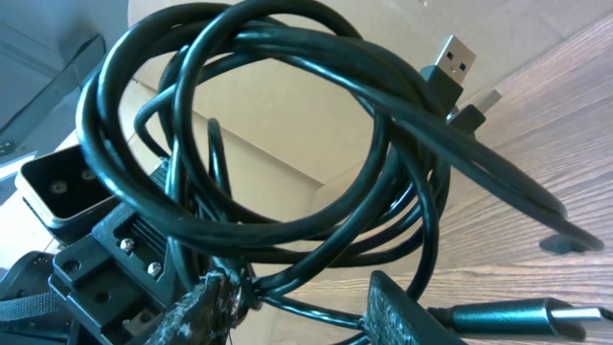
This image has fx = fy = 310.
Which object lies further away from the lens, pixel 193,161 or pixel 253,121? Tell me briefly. Pixel 253,121 is farther.
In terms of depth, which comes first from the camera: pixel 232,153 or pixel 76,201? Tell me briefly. Pixel 76,201 is closest.
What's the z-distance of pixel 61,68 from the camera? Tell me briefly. Its depth is about 314.2 cm.
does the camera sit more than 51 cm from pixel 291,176 yes
